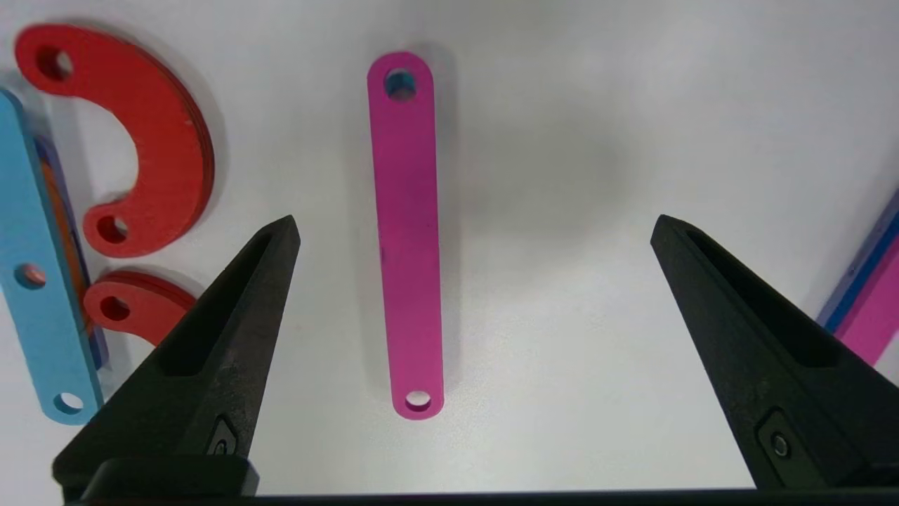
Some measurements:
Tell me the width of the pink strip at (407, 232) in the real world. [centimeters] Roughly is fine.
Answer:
Around 2 cm
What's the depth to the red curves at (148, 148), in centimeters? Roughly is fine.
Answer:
Around 14 cm
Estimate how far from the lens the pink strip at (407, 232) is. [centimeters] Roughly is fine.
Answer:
Around 15 cm
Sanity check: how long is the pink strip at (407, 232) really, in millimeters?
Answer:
Around 130 mm
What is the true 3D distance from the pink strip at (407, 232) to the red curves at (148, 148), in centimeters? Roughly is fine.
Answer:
Around 8 cm
